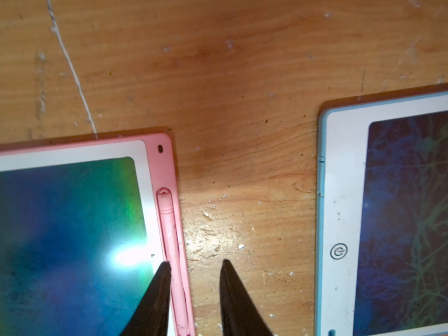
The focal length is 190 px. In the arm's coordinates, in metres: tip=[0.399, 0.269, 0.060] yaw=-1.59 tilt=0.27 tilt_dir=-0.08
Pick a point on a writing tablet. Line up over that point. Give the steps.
Writing tablet: pixel (163, 162)
Where the gripper would land: (197, 227)
Gap right in the picture ≈ -0.022 m
Gap up in the picture ≈ 0.046 m
Picture right, in the arm's axes = (cos(yaw), sin(yaw)) = (cos(-1.59), sin(-1.59)) = (-0.019, -1.000)
Picture up, in the arm's axes = (-sin(yaw), cos(yaw)) = (1.000, -0.019)
Move = gap right × picture right + gap up × picture up = -0.022 × (-0.019, -1.000) + 0.046 × (1.000, -0.019) = (0.046, 0.021) m
Goal = tip + move = (0.399, 0.269) + (0.046, 0.021) = (0.445, 0.290) m
Length of the move = √(0.046² + 0.021²) = 0.051 m
Lined up before moving (within 0.02 m)? 0.051 ≥ 0.02, so no
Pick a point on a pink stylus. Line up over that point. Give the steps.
Pink stylus: pixel (172, 230)
Where the gripper would land: (197, 227)
Gap right in the picture ≈ -0.017 m
Gap up in the picture ≈ 0.000 m
Picture right, in the arm's axes = (cos(yaw), sin(yaw)) = (cos(-1.59), sin(-1.59)) = (-0.019, -1.000)
Picture up, in the arm's axes = (-sin(yaw), cos(yaw)) = (1.000, -0.019)
Move = gap right × picture right + gap up × picture up = -0.017 × (-0.019, -1.000) + 0.000 × (1.000, -0.019) = (0.000, 0.017) m
Goal = tip + move = (0.399, 0.269) + (0.000, 0.017) = (0.399, 0.286) m
Length of the move = √(0.000² + 0.017²) = 0.017 m
Lined up before moving (within 0.02 m)? 0.017 < 0.02, so yes
